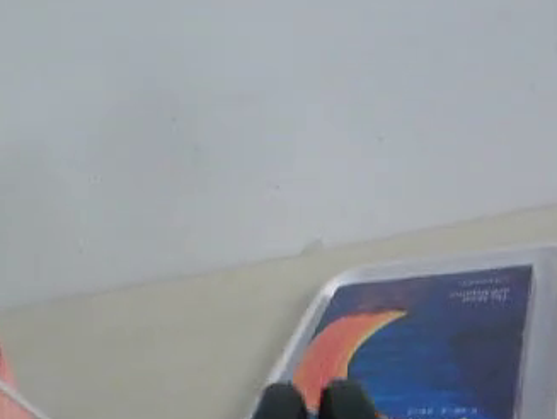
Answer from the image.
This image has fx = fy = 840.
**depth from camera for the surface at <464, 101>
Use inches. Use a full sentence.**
Relative to the camera, the surface at <464, 101> sits at a depth of 25.6 in.

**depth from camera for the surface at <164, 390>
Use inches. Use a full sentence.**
Relative to the camera, the surface at <164, 390> sits at a depth of 24.1 in.

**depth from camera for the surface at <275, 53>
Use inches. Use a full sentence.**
Relative to the camera, the surface at <275, 53> sits at a depth of 26.5 in.

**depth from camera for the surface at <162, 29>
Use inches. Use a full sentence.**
Relative to the camera, the surface at <162, 29> sits at a depth of 27.1 in.

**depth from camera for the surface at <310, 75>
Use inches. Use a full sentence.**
Relative to the camera, the surface at <310, 75> sits at a depth of 26.5 in.

